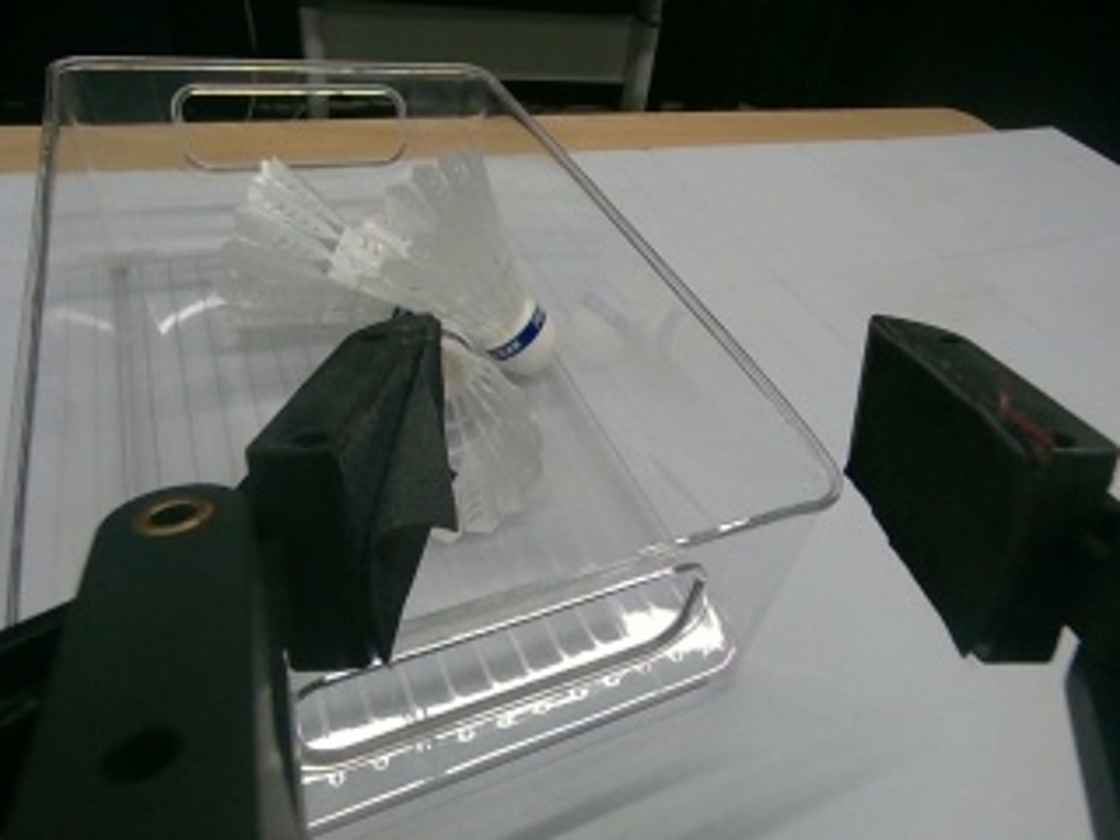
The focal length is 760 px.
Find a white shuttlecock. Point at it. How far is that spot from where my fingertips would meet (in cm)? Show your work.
Where the fingertips would meet: at (647, 387), depth ≈ 10.8 cm
White shuttlecock: at (435, 246), depth ≈ 26.6 cm
Ahead = object depth - fingertip depth = 26.6 - 10.8 = 15.8 cm
Right of the fingertips ≈ -6.7 cm
Down from the fingertips ≈ -5.6 cm
Straight-line distance = √(ahead² + right² + down²) = √(15.8² + (-6.7)² + (-5.6)²) = 18.1 cm
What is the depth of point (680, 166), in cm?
46.8
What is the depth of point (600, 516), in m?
0.251
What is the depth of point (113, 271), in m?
0.302
